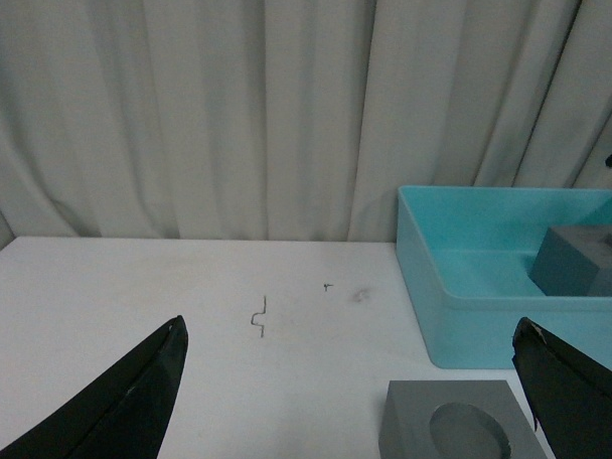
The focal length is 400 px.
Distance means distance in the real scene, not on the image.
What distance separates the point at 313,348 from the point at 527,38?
414mm

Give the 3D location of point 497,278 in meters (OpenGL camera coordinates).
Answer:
(0.258, -0.066, -0.538)

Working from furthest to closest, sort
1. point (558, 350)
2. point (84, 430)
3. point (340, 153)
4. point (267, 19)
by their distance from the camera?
point (340, 153) > point (267, 19) > point (558, 350) > point (84, 430)

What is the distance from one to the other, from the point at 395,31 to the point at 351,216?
24.6 cm

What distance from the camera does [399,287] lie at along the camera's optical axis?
20.54 inches

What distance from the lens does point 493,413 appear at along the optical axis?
27.3 centimetres

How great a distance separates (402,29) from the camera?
0.43m

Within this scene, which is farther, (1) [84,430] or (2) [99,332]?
(2) [99,332]

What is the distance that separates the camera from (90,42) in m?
0.44

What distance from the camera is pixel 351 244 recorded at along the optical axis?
60.8 centimetres

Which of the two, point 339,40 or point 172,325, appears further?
point 339,40

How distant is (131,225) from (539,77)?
576 mm

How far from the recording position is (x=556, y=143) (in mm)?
516

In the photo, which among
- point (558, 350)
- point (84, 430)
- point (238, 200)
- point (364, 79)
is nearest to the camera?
point (84, 430)

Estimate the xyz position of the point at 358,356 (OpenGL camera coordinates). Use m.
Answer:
(0.056, -0.135, -0.422)

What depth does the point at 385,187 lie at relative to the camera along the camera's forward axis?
550 millimetres

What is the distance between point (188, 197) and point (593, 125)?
21.07 inches

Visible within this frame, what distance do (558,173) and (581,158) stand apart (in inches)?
1.30

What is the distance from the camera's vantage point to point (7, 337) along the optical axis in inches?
17.36

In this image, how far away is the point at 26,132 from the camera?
1.703 ft

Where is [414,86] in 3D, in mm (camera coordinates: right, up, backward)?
(126, 168, -471)

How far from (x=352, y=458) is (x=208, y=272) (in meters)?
0.31

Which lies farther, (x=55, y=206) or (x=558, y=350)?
(x=55, y=206)
